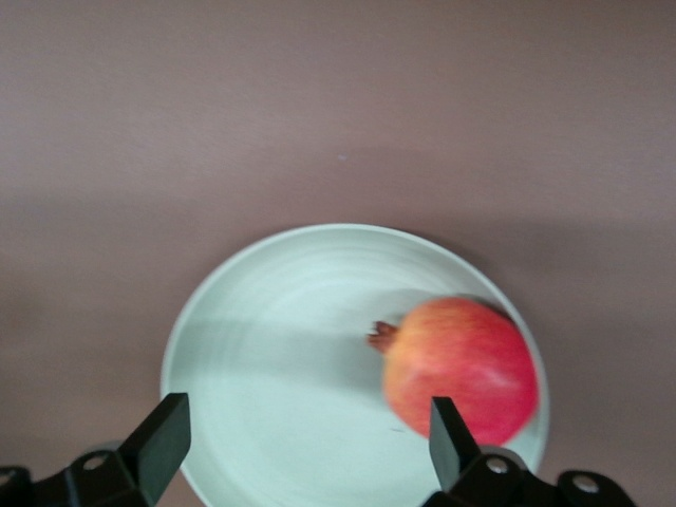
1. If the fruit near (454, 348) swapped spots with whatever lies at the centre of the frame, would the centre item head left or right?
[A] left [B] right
[B]
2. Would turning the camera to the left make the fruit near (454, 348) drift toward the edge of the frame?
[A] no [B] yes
[B]
